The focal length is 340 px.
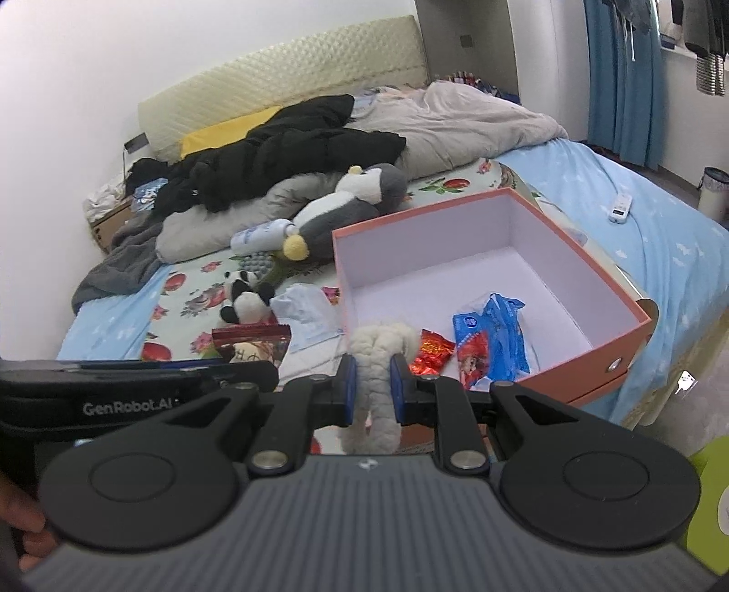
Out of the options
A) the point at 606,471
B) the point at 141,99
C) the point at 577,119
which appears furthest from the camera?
the point at 577,119

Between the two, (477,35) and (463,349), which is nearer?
(463,349)

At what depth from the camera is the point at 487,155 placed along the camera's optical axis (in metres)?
0.88

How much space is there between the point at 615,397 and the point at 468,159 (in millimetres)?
727

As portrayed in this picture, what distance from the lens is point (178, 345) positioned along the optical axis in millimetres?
564

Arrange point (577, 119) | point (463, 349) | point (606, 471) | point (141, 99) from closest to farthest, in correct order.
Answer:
point (606, 471) → point (463, 349) → point (141, 99) → point (577, 119)

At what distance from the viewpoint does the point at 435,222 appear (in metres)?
0.53

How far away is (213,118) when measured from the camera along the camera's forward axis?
5.551 feet

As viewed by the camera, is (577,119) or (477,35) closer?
(477,35)

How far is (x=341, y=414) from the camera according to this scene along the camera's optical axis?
91 mm

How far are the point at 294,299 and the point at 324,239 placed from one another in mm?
127

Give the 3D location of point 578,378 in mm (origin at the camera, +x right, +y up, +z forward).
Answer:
(202, -93, 274)

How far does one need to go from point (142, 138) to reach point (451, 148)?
1968mm

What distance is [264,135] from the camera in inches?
37.36

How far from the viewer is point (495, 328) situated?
1.338 feet

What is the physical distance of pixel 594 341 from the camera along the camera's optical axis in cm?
36.6

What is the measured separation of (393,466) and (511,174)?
0.76 m

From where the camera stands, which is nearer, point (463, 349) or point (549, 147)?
point (463, 349)

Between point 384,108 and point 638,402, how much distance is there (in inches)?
47.48

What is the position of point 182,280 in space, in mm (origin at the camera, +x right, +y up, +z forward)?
(-458, 4, 736)

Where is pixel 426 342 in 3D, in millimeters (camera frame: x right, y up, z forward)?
(73, -78, 434)

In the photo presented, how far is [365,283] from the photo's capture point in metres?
0.58

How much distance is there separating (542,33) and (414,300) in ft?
6.80
